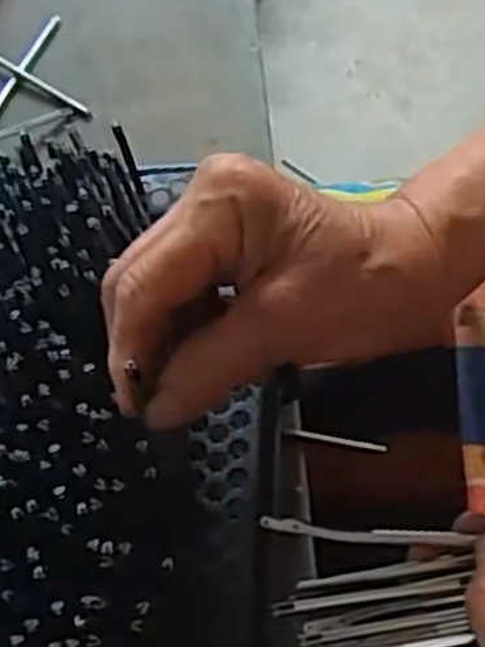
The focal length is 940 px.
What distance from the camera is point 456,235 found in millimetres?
314

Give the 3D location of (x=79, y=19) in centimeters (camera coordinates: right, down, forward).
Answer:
(-10.7, -20.2, 61.4)

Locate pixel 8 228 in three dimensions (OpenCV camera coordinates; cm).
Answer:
(-9.8, -4.1, 40.0)

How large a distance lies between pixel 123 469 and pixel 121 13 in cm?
37.8

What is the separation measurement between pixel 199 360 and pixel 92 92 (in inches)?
12.97

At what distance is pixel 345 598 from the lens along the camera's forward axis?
33.5 cm

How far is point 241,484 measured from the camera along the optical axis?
1.260 ft

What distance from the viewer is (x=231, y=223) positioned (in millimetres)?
293

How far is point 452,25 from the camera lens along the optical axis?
1.27m

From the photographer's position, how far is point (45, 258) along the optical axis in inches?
15.21

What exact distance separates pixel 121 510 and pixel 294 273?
108 mm

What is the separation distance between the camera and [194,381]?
0.31 metres

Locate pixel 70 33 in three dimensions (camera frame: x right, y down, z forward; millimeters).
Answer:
(-112, -190, 609)

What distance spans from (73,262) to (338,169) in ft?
2.72

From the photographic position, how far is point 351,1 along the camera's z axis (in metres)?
1.31

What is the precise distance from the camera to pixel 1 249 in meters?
0.39

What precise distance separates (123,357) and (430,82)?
103.6 centimetres
